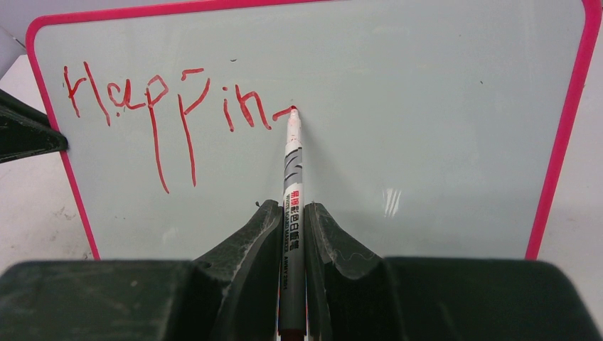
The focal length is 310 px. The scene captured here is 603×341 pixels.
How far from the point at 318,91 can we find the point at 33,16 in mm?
775

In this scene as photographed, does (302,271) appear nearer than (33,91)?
Yes

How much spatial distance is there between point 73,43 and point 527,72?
0.282m

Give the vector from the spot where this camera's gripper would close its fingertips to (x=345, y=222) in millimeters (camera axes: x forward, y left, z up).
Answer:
(60, -34, -17)

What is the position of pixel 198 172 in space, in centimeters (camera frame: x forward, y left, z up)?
(22.2, 7.3, -0.2)

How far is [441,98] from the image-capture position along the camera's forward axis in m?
0.174

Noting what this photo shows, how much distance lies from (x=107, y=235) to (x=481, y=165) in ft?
0.939

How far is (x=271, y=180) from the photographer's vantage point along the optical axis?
21.2cm

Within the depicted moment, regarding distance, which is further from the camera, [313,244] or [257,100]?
[257,100]

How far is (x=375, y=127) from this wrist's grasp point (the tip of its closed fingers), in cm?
7.6

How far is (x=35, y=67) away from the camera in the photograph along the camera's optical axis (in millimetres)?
220

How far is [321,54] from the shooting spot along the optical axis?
18.3cm

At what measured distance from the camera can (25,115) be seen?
0.772ft

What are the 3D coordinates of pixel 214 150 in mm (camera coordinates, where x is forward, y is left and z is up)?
(215, 59, 13)

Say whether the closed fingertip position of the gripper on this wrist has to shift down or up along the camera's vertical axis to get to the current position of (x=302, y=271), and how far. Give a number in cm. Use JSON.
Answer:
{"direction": "down", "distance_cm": 1.8}

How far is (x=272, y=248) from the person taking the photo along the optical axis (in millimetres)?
93

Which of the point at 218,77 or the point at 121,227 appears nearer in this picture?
the point at 218,77

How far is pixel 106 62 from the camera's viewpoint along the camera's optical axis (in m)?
0.210

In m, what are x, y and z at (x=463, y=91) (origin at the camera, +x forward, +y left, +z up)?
(0.170, -0.091, 0.044)

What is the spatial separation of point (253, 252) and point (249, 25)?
153 mm

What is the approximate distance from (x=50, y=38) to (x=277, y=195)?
0.191 m

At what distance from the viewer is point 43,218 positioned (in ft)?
1.429

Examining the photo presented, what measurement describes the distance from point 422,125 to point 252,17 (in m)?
0.120

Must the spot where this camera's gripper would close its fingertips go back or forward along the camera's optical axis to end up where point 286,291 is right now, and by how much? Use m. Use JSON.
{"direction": "back", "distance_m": 0.046}

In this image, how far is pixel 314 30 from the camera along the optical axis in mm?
180

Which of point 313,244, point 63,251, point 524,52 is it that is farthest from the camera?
point 63,251

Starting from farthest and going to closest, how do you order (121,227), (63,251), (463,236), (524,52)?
(63,251)
(121,227)
(463,236)
(524,52)
